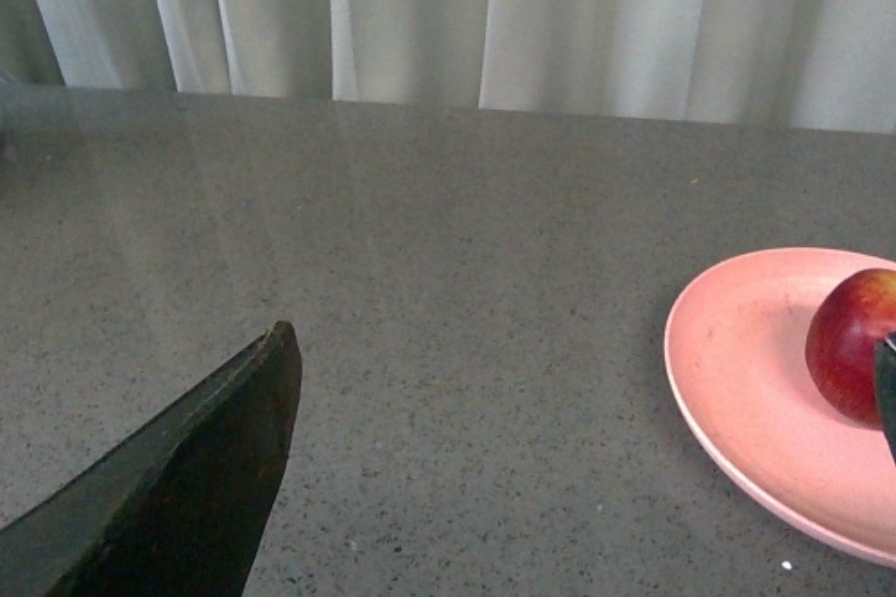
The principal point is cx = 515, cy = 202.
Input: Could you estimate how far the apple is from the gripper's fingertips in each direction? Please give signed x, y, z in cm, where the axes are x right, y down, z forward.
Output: (17.7, 3.1, 26.4)
